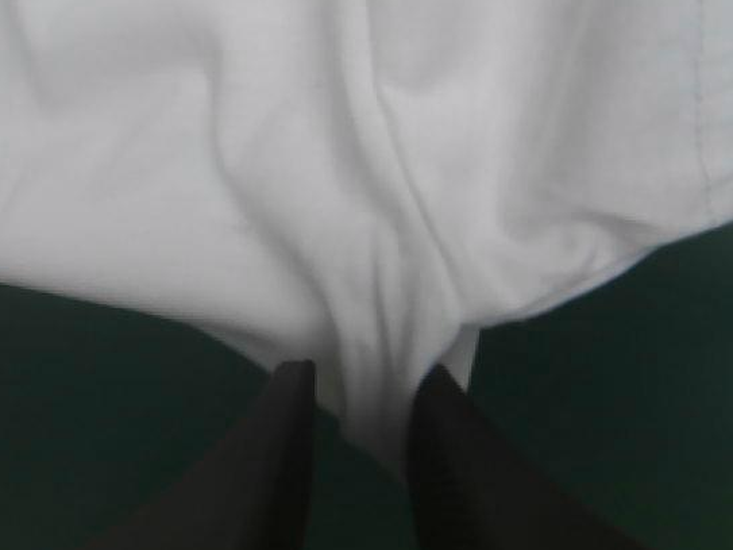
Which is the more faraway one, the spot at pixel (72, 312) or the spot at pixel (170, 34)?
spot at pixel (72, 312)

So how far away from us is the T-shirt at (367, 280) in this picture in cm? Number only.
12.4

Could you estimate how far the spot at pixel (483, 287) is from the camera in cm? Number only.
12.2

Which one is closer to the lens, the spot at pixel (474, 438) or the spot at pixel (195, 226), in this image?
spot at pixel (474, 438)

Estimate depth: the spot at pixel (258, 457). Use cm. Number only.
8.7

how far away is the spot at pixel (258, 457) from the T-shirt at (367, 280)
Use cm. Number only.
4.5

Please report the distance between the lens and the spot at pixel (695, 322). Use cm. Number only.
13.1

